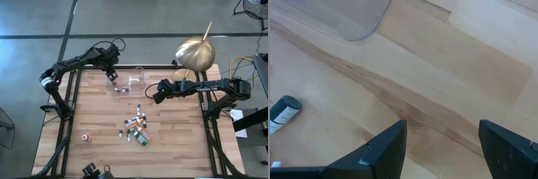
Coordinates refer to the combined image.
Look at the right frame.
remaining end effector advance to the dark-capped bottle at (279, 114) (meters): 0.058
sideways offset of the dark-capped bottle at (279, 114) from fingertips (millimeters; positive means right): -155
